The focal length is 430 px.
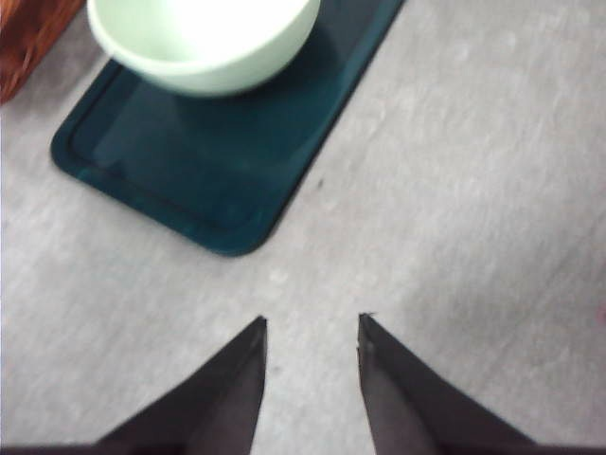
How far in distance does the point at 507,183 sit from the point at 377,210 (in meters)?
0.071

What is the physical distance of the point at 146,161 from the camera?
26.9 centimetres

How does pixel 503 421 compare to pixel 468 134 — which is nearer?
pixel 503 421

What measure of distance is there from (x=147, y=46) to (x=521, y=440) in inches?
10.40

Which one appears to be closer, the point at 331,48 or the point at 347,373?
the point at 347,373

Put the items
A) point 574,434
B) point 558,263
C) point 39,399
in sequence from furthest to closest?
point 39,399, point 558,263, point 574,434

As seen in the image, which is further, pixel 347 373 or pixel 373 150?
pixel 373 150

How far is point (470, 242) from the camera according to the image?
0.226 m

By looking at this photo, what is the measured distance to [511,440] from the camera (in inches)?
2.65

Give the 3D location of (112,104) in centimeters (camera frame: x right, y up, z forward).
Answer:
(-13.3, 8.1, 28.7)

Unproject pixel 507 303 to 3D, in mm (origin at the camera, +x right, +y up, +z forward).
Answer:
(98, -39, 215)

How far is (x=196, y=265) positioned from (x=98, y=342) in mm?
69

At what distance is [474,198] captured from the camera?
0.233 metres

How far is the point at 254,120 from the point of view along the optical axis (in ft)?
0.872

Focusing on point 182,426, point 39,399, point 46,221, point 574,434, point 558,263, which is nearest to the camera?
point 182,426

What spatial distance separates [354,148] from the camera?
0.253 metres

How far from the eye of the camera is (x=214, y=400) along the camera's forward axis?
79 mm

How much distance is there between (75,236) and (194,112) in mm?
106

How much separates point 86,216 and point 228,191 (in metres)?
0.093

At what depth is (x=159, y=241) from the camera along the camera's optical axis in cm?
25.5

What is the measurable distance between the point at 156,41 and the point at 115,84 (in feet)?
0.166

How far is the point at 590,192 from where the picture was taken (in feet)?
0.735

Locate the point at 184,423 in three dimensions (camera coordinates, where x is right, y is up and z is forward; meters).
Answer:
(-0.021, -0.033, 0.072)
